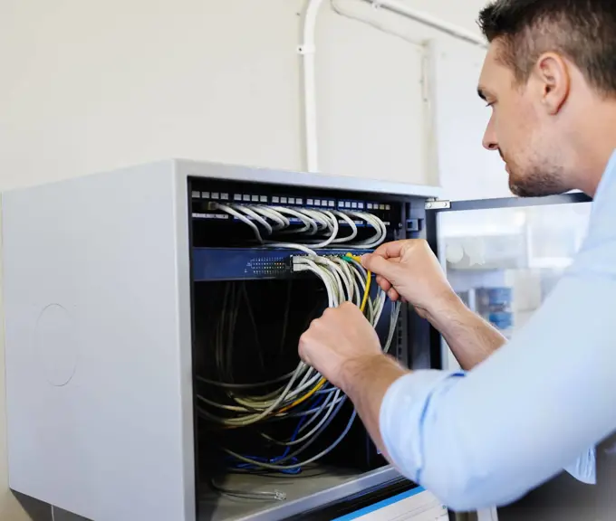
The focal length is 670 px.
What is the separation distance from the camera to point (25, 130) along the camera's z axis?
111 cm

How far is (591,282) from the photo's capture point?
607 millimetres

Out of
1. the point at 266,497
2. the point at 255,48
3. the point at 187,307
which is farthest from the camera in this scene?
the point at 255,48

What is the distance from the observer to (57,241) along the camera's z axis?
3.10 ft

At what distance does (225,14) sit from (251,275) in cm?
77

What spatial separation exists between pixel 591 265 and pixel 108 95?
933 mm

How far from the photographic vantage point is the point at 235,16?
1.46m

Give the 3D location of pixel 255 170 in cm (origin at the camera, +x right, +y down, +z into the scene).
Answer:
(-7, -11, 85)

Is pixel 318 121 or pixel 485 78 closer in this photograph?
pixel 485 78

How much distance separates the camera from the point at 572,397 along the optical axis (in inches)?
22.8

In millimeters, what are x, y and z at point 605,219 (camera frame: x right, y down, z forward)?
(285, -39, 639)

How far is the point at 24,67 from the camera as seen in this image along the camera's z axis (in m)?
1.11

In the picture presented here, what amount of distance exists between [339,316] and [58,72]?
0.69 meters

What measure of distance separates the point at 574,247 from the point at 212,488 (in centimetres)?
116

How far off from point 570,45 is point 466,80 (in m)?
1.47

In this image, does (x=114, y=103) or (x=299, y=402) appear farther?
(x=114, y=103)

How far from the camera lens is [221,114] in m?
1.42

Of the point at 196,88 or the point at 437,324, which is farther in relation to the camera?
the point at 196,88

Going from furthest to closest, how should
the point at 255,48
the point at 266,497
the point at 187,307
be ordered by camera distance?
the point at 255,48
the point at 266,497
the point at 187,307

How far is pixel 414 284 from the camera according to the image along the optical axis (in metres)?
1.05

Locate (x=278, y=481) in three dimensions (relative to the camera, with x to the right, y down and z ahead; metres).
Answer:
(-0.04, 0.33, 1.00)

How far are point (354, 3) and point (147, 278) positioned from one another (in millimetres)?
1201

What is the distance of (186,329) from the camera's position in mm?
771
